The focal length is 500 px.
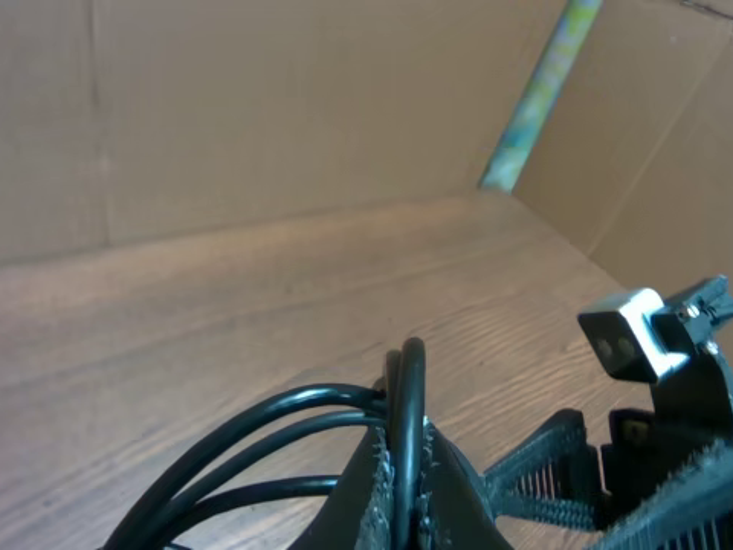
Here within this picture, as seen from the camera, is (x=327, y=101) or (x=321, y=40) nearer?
(x=321, y=40)

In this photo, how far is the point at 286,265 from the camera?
26.46 inches

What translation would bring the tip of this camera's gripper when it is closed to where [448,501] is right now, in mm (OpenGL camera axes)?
(3, 4, 31)

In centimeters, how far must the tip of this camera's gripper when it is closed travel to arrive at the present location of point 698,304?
18.5

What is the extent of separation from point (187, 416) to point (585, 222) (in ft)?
2.445

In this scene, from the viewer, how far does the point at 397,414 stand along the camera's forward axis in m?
0.087

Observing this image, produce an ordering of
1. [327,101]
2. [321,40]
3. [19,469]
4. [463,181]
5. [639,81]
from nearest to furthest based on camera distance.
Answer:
[19,469] → [321,40] → [327,101] → [639,81] → [463,181]

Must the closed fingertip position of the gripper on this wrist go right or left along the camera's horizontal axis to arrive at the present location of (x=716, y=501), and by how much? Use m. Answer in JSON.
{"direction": "right", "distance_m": 0.112}

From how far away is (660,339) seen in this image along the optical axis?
21.7cm

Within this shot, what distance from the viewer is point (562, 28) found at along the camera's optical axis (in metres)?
0.824

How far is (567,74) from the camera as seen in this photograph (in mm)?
861

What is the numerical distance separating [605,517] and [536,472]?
0.047m

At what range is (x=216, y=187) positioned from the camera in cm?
64.7

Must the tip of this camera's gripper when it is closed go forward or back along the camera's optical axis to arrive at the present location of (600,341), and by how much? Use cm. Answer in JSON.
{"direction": "forward", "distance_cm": 14.5}

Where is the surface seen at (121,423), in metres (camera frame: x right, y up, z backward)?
(-0.216, -0.132, -0.459)

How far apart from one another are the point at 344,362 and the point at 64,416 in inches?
10.43

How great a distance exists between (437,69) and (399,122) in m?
0.095

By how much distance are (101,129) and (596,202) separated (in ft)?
2.504

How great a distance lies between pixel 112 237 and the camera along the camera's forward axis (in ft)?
2.019

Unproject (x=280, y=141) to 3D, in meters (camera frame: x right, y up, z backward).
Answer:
(-0.110, 0.173, -0.657)

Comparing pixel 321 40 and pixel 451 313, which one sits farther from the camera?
pixel 451 313

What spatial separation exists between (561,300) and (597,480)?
54.6 centimetres

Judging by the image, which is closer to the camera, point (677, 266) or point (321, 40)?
point (321, 40)

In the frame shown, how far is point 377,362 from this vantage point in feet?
1.910

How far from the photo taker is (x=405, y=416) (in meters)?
0.086

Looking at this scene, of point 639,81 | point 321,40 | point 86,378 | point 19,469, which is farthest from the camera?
point 639,81

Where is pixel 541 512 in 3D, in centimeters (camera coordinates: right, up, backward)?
(9.3, -12.6, -25.5)
